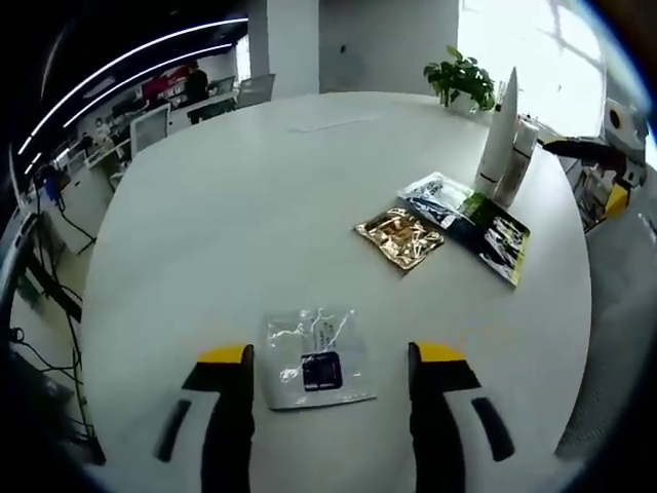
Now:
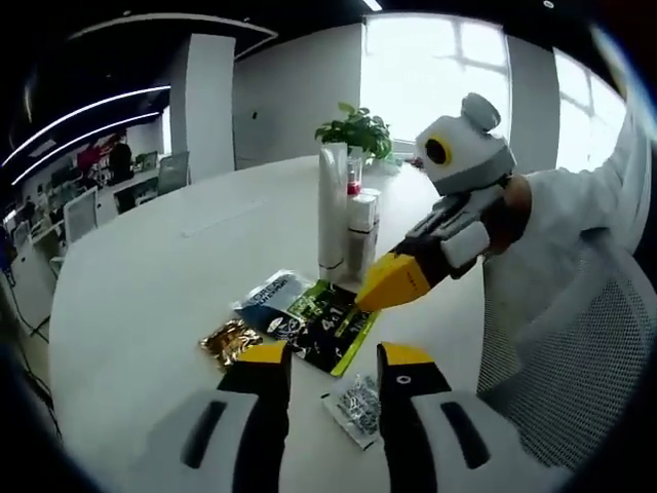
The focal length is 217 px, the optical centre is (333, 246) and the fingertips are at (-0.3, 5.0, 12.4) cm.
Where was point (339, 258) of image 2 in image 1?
[502, 174]
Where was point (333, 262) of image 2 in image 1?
[497, 176]
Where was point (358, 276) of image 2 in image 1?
[508, 196]
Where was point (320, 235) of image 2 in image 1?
[490, 150]
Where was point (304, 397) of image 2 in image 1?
[488, 301]
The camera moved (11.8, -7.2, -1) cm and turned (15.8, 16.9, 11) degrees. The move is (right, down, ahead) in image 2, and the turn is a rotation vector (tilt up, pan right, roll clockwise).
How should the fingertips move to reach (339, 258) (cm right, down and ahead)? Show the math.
Same point in image 1: (502, 174)
Lens distortion: too large to triangulate
Depth by eye ≈ 28.0 cm
Right of the camera = (x − centre x) × depth / focal length = (339 − 333) × 28.0 / 217 = 0.8 cm
Down from the camera = (y − centre y) × depth / focal length = (258 − 246) × 28.0 / 217 = 1.5 cm
From the fingertips = (right, down, depth) − fingertips = (0.8, 1.5, 28.0) − (-0.3, 5.0, 12.4) = (1.1, -3.5, 15.6) cm
Would closing now pinch that exact spot? no
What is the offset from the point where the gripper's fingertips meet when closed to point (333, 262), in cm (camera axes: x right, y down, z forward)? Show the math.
Same point in image 1: (497, 176)
Lens distortion: too large to triangulate
Depth by eye ≈ 27.9 cm
Right of the camera = (x − centre x) × depth / focal length = (333 − 333) × 27.9 / 217 = 0.0 cm
Down from the camera = (y − centre y) × depth / focal length = (262 − 246) × 27.9 / 217 = 2.1 cm
From the fingertips = (right, down, depth) − fingertips = (0.0, 2.1, 27.9) − (-0.3, 5.0, 12.4) = (0.3, -2.9, 15.5) cm
Would closing now pinch that exact spot? no
